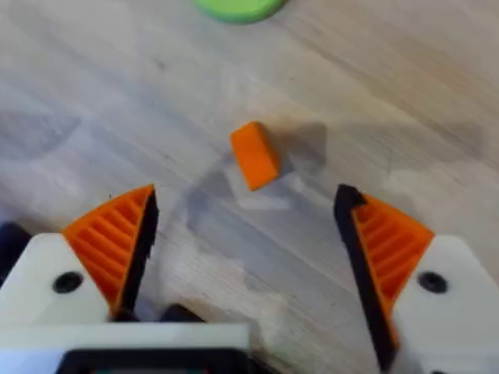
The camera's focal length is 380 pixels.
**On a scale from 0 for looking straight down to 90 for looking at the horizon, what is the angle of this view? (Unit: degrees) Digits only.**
11

